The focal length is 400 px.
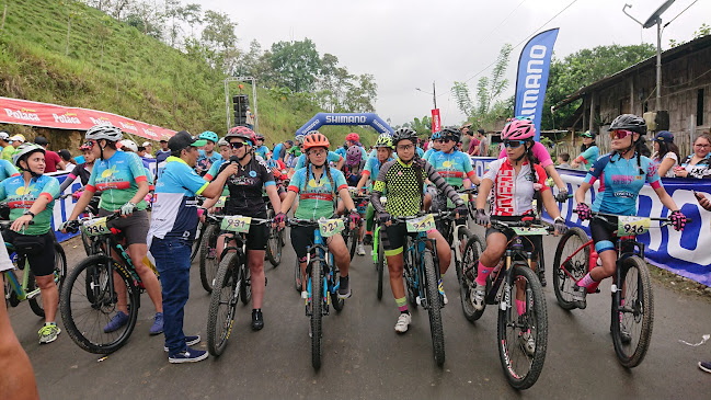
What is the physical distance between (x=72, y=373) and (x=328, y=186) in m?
2.97

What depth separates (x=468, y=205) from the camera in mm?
6262

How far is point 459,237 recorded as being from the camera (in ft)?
18.9

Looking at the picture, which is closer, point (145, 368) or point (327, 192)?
point (145, 368)

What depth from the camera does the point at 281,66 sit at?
65812 millimetres

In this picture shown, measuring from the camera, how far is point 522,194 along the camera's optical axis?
12.7 ft

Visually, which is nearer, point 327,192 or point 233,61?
point 327,192

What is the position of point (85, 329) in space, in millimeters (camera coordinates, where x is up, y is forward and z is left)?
(-1416, 4336, 2952)

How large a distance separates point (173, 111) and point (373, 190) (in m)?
24.7

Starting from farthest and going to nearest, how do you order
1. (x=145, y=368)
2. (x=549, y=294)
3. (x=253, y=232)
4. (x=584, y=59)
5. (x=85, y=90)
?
(x=584, y=59)
(x=85, y=90)
(x=549, y=294)
(x=253, y=232)
(x=145, y=368)

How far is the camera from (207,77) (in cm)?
3134

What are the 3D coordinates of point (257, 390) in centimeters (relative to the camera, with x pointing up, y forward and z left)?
(-157, 325, 80)

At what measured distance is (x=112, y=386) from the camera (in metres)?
3.37

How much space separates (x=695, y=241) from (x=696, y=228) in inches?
7.3

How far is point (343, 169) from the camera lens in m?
9.16

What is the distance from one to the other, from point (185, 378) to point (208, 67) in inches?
1278

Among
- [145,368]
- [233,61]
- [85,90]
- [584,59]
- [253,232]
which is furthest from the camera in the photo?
[233,61]

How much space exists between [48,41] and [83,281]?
24.6 meters

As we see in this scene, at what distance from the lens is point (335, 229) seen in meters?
4.00

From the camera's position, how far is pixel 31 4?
2511cm

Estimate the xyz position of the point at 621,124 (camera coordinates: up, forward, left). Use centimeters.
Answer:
(73, 384, -258)

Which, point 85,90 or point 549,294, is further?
point 85,90

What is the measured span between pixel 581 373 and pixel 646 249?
4080mm
